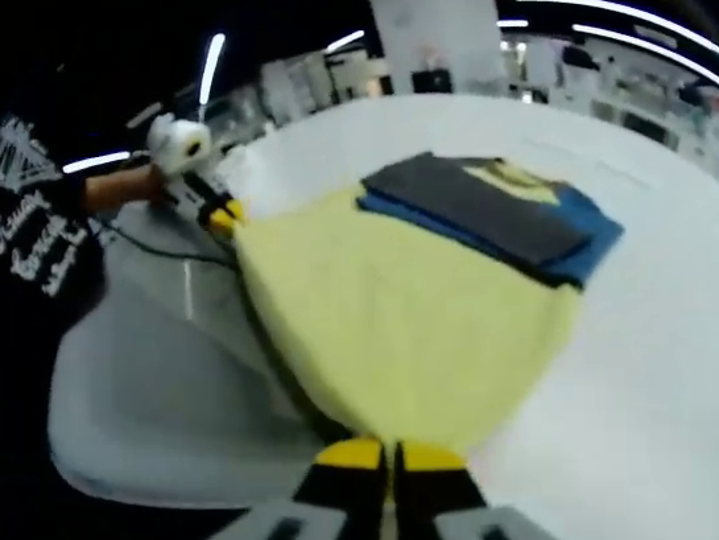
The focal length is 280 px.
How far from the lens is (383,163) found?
19.14 inches

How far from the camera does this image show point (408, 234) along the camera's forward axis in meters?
0.266

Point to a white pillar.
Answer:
(442,27)

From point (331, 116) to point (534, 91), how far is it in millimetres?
2109

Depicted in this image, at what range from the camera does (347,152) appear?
60.7 centimetres

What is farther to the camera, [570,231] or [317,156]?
[317,156]

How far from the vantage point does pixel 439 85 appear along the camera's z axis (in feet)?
7.331

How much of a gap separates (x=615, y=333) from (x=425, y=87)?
2973mm

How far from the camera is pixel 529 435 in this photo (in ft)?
0.391

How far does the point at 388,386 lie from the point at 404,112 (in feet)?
3.209

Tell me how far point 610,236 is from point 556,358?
17.8 cm

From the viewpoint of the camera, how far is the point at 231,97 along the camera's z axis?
13.358ft

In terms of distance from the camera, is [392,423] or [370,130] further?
[370,130]

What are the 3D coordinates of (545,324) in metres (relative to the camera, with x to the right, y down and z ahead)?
(0.125, 0.033, 0.154)

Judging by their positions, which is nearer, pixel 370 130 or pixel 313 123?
pixel 370 130

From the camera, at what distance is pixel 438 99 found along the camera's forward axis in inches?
40.23

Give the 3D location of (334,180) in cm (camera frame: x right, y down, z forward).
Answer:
(-4.7, -16.2, 48.2)

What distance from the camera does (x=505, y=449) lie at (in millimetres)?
119
